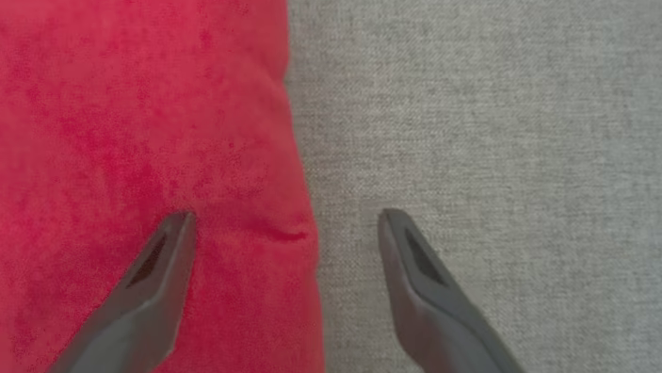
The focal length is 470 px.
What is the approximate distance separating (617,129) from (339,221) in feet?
0.28

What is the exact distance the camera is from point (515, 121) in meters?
0.14

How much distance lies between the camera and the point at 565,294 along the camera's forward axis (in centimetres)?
13.0

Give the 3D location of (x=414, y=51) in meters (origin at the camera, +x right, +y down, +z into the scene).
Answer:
(0.024, -0.039, 0.139)

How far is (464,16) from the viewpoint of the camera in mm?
143

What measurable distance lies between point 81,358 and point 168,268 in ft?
0.08

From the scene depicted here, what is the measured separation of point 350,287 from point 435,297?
0.04 meters

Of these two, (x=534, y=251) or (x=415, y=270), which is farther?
(x=534, y=251)

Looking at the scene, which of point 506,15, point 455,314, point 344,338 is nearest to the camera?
point 455,314

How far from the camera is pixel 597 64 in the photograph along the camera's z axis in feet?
0.47

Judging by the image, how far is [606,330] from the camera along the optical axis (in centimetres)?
13.0

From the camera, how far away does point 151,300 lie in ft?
0.26

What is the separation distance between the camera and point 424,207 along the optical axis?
13.0cm

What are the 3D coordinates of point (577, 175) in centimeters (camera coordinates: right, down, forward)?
(7.1, -0.3, 13.6)

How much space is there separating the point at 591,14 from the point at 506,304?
9.3cm

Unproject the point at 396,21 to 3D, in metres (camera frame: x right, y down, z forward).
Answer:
(0.019, -0.049, 0.140)

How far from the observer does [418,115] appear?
0.442 ft

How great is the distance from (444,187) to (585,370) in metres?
0.06

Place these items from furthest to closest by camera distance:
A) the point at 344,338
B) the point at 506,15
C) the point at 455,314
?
the point at 506,15, the point at 344,338, the point at 455,314

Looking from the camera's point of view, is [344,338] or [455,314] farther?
[344,338]

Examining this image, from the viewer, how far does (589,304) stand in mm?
130

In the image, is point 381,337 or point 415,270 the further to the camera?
point 381,337
